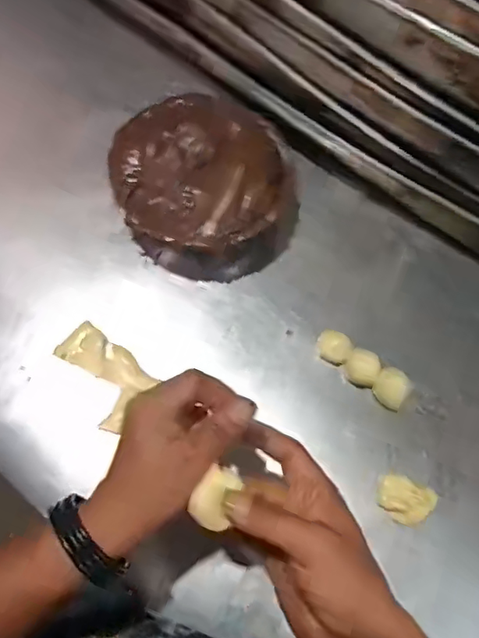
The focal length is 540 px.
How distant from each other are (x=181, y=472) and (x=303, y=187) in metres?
0.34

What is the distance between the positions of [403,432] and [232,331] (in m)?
0.19

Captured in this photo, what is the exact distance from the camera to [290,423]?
1.725 feet

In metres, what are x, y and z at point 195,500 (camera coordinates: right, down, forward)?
(-0.028, 0.112, 0.338)

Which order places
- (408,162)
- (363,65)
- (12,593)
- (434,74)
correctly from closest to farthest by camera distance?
(12,593) → (434,74) → (363,65) → (408,162)

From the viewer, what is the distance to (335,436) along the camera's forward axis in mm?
518

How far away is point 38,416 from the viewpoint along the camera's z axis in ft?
1.65

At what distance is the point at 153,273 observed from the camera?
551 mm

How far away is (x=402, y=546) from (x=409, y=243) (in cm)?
29.0

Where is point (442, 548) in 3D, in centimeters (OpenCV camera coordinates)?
(17.4, 19.6, 47.9)

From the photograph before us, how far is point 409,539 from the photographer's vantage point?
1.576 feet

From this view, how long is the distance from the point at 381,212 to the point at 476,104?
0.16 m

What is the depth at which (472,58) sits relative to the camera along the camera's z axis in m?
0.41

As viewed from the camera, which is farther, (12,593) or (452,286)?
(452,286)

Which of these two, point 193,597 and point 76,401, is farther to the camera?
point 76,401

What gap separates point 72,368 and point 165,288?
0.12 meters

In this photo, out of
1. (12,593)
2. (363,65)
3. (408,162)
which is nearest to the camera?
(12,593)

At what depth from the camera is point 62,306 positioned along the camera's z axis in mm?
525

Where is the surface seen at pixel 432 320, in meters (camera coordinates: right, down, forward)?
(0.195, 0.001, 0.555)

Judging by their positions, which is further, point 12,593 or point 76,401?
point 76,401

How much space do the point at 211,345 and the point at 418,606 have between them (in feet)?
0.93

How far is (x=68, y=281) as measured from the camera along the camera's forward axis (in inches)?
20.96

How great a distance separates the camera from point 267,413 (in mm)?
529
